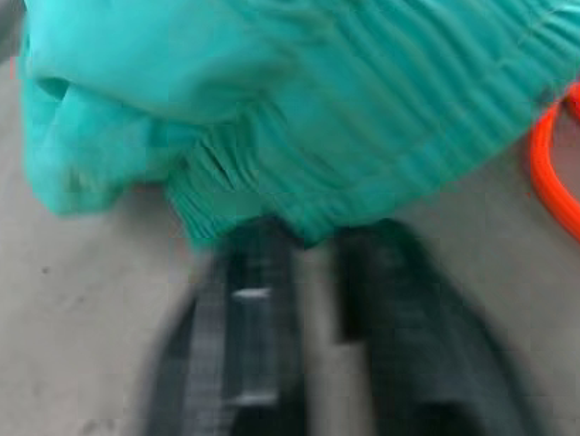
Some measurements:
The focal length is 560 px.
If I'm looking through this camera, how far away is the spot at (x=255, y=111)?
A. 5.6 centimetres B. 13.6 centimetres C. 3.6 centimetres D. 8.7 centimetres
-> D.
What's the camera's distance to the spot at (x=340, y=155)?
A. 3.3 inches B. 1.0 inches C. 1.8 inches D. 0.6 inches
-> A.
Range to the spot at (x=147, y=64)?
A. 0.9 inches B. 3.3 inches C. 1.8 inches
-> B.
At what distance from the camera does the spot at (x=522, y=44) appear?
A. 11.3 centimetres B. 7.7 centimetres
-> B.
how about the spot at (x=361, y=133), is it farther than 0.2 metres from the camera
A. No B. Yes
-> A.
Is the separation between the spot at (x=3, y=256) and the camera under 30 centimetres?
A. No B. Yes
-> B.
